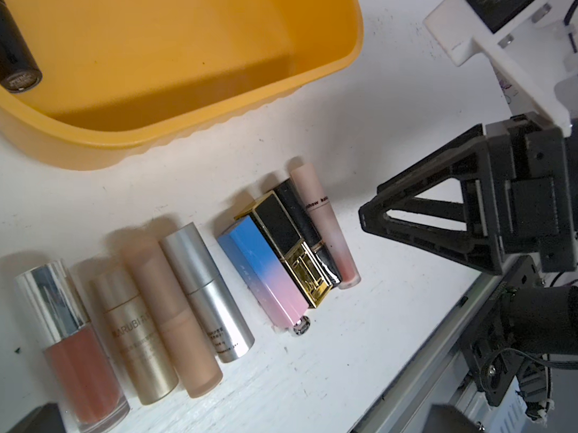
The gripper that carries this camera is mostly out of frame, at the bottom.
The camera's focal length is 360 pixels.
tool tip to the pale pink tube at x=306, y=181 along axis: 184 mm
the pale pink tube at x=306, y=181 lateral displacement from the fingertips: 37 mm to the right
